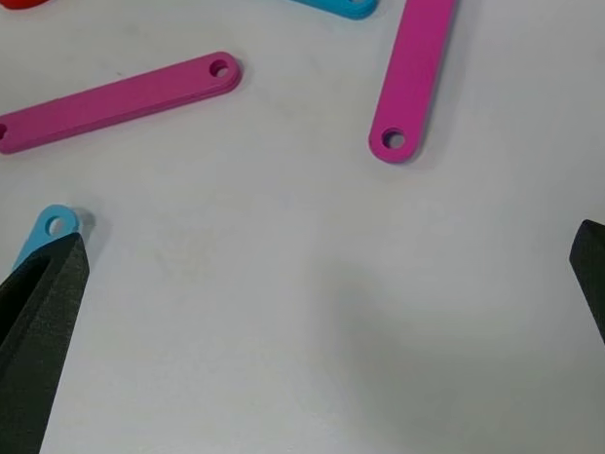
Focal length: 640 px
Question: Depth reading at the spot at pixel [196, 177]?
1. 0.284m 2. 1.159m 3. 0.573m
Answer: 1. 0.284m

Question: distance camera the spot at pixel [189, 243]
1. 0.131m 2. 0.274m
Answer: 2. 0.274m

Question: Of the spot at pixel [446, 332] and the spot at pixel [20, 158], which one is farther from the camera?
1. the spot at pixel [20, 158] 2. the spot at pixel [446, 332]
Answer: 1. the spot at pixel [20, 158]

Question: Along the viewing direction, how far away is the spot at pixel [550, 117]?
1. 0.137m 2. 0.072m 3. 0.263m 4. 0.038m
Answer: 3. 0.263m

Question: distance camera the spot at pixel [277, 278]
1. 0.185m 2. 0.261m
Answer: 2. 0.261m

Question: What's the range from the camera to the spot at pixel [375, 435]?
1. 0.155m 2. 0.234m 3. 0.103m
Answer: 2. 0.234m

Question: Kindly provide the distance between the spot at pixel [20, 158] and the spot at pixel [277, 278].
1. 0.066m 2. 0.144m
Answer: 2. 0.144m

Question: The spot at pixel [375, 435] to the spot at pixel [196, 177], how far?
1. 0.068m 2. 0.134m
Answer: 2. 0.134m

